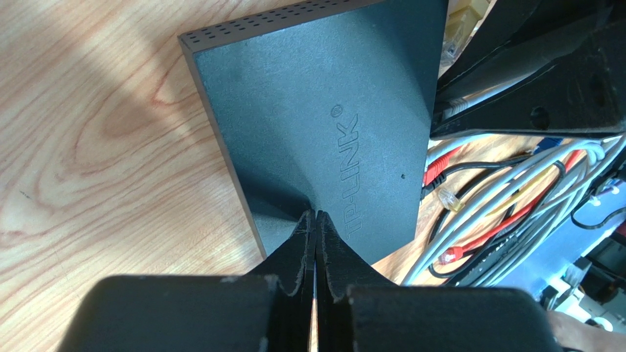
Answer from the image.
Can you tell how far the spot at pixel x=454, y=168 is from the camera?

~0.233 meters.

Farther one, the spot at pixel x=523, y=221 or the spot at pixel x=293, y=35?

The spot at pixel x=523, y=221.

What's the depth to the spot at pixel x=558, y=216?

~0.392 meters.

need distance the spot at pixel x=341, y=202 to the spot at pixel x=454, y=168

~0.118 meters.

